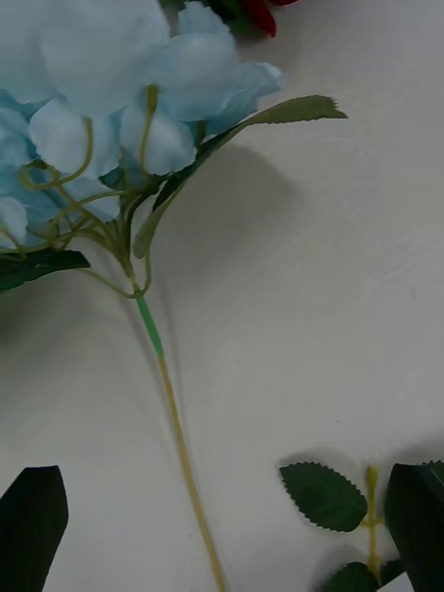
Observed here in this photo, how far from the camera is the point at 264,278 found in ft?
0.63

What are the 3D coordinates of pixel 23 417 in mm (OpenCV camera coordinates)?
(-101, 63, 189)

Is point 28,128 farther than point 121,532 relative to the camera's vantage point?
No

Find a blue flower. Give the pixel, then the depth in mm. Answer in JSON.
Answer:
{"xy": [92, 84], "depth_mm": 114}

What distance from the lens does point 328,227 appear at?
0.19 meters

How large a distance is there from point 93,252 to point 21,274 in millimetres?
40

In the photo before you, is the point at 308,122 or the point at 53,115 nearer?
the point at 53,115

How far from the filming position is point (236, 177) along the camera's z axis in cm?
19.6

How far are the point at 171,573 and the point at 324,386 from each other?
0.12m

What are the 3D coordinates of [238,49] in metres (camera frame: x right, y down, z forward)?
(0.012, -0.138, 0.200)

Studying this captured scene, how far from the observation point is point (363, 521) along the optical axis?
18.5 centimetres

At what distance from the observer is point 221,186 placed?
0.642ft

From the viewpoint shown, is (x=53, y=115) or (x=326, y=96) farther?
(x=326, y=96)

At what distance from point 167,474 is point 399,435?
0.12 metres

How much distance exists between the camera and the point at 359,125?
19.8 cm

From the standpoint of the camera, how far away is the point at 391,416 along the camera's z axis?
0.619 ft

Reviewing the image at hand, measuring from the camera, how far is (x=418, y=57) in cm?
20.0

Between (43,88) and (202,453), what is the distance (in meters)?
0.17
